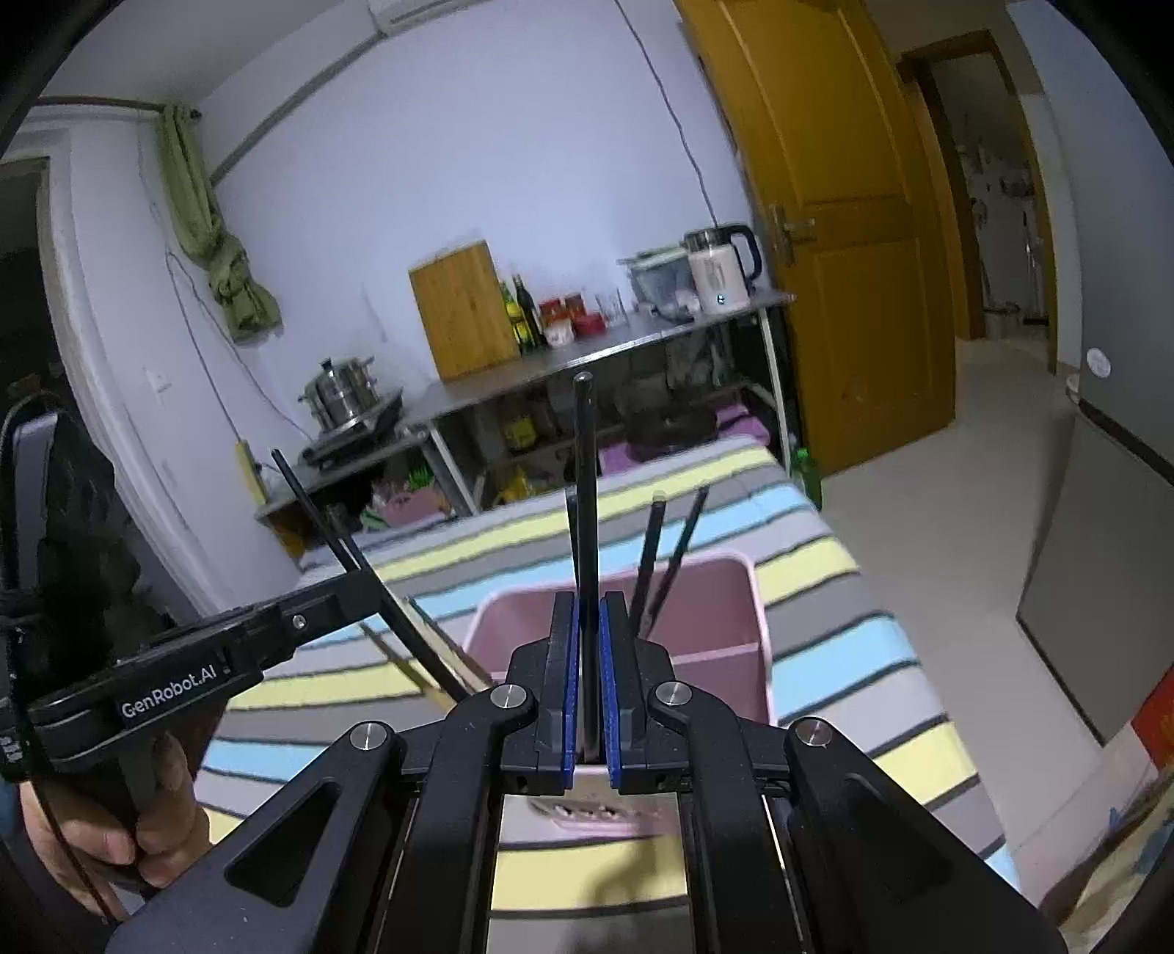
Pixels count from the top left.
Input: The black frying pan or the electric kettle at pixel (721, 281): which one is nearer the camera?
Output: electric kettle
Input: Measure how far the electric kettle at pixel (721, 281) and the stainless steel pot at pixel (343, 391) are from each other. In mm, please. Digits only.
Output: 1195
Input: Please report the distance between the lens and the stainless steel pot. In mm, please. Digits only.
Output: 1291
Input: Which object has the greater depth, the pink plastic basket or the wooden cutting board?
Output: wooden cutting board
